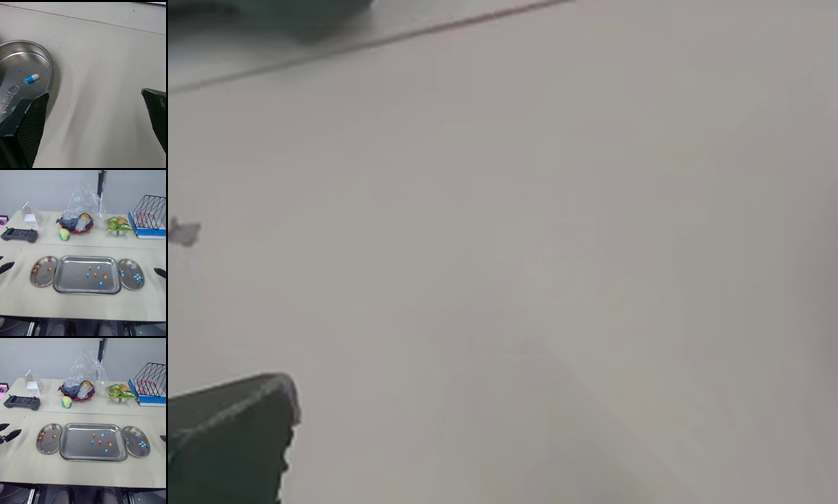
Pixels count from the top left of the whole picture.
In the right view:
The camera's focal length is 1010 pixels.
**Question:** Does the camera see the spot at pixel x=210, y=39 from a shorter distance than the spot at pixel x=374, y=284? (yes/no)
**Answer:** no

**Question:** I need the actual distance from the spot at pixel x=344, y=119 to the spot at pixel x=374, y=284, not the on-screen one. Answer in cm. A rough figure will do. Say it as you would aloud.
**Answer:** six centimetres

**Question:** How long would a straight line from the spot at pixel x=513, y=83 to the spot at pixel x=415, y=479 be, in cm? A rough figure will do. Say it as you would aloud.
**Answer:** twelve centimetres

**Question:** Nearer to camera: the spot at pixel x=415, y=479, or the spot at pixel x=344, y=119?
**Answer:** the spot at pixel x=415, y=479

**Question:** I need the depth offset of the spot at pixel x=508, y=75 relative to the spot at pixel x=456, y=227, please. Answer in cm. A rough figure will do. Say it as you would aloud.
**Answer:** four centimetres

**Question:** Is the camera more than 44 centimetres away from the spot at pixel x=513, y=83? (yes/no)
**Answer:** no

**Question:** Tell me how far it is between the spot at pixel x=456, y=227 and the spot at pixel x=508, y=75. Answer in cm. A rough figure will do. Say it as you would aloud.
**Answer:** six centimetres

